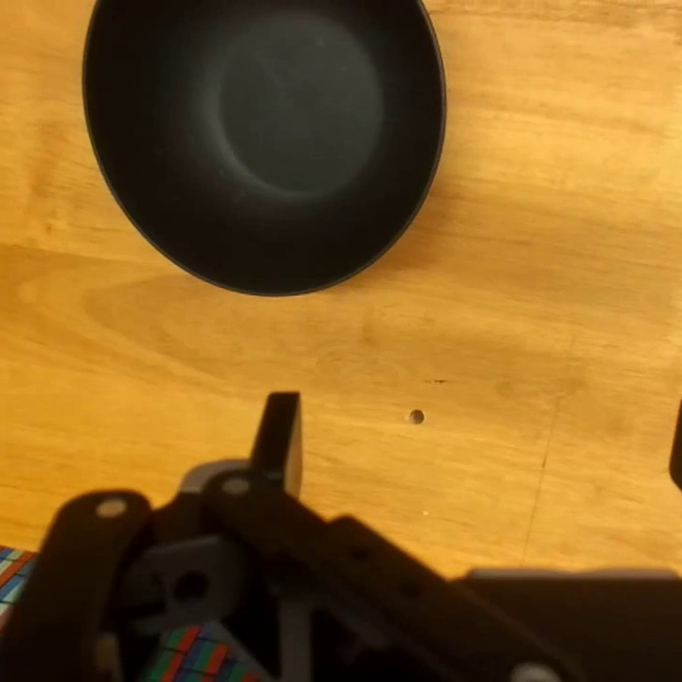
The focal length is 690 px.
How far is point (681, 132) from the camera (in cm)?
36.0
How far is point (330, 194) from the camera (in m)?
0.39
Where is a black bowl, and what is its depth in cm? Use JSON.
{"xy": [267, 100], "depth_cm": 38.2}
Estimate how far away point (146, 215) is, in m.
0.35
